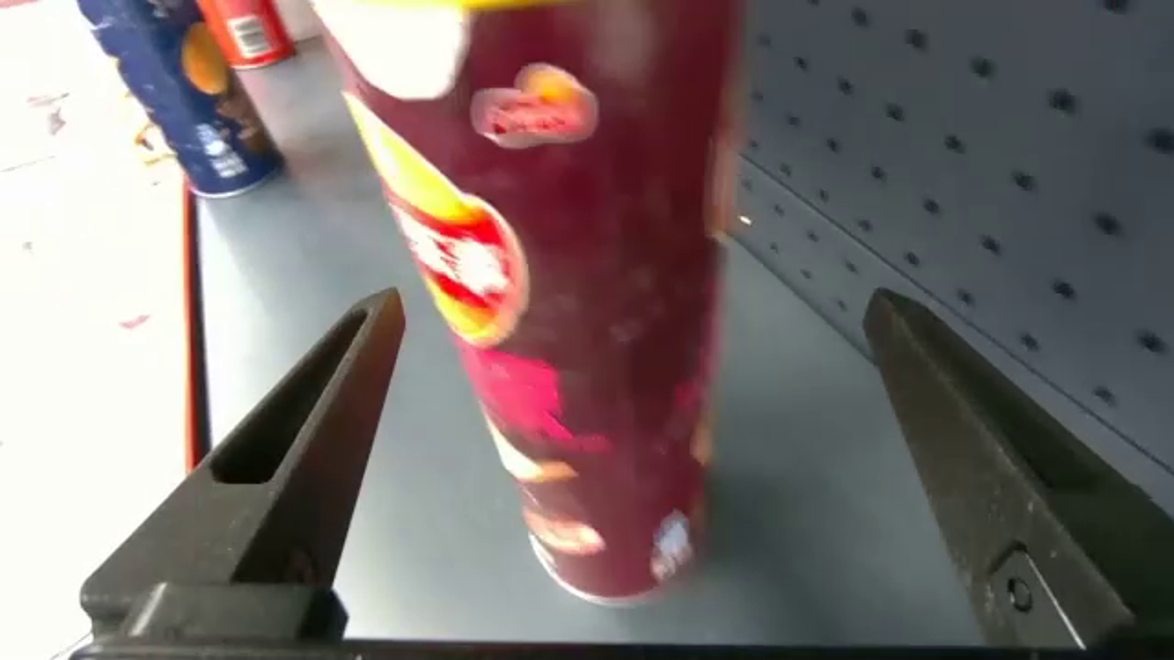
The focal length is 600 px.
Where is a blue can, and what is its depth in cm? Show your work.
Pixel: (153, 33)
Edges: (146, 107), (222, 59)
Apparent span = √((222 − 146)² + (107 − 59)²) = 90 px
True span ≈ 5.6 cm
Depth = focal length × true span ÷ apparent span = 600 × 5.6 ÷ 90 = 37.3 cm
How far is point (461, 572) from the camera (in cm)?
23.6
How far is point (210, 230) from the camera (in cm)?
41.0
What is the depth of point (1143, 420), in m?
0.189
